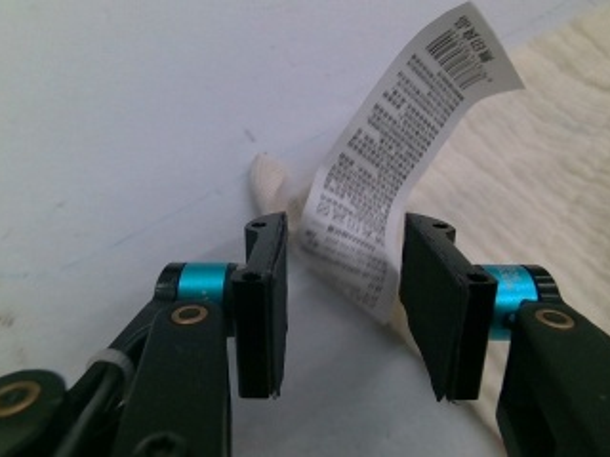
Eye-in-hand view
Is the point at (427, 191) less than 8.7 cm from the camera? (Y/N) N
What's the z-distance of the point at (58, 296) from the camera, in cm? Looks like 10.5 cm.
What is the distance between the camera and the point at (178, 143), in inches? 5.1 in or so.
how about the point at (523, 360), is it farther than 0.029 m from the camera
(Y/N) Y
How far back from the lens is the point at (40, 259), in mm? The camera is 108 mm from the point at (40, 259).
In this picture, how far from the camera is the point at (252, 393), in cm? Estimated at 7.5 cm.
